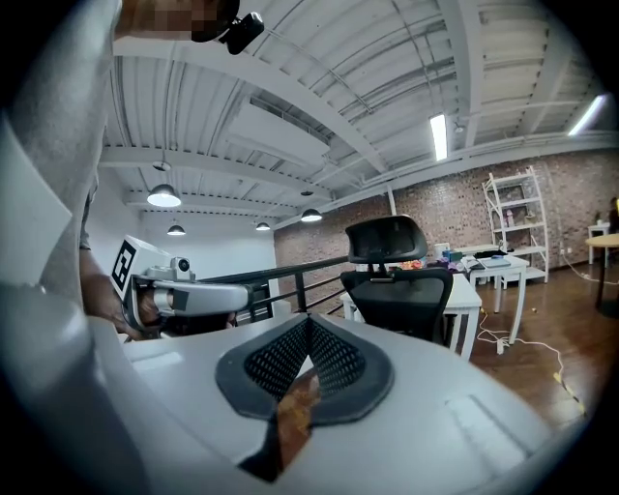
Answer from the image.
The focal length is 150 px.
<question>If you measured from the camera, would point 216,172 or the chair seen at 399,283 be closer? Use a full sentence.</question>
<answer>The nearer to the camera, of point 216,172 and the chair seen at 399,283, is the chair seen at 399,283.</answer>
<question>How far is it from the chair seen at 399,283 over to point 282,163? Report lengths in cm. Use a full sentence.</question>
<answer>The direct distance between the chair seen at 399,283 and point 282,163 works out to 322 cm.</answer>
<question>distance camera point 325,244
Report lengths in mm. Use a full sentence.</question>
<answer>From where the picture was taken, point 325,244 is about 5077 mm away.</answer>
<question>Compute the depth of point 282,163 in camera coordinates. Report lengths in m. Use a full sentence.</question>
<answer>Point 282,163 lies at roughly 2.94 m from the camera.</answer>
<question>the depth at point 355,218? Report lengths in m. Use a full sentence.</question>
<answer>Point 355,218 appears at a camera distance of 4.26 m.</answer>
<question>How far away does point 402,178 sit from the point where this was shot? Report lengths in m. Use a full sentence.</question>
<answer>Relative to the camera, point 402,178 sits at a depth of 3.11 m.</answer>
